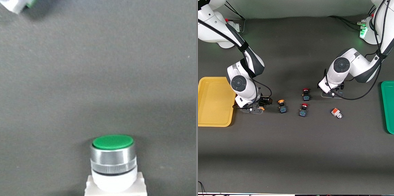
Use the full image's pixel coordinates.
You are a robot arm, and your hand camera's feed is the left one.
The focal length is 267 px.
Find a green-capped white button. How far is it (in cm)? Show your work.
Location: (113, 190)
Opposite edges: (84, 191), (146, 187)
Span in the image = √((146 − 84)² + (191 − 187)²) = 62 px
Actual span ≈ 3.7 cm
Depth = focal length × actual span / span in the image = 267 × 3.7 / 62 = 15.9 cm
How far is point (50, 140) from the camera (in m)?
0.17
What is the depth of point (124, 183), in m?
0.15
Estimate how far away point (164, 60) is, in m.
0.16
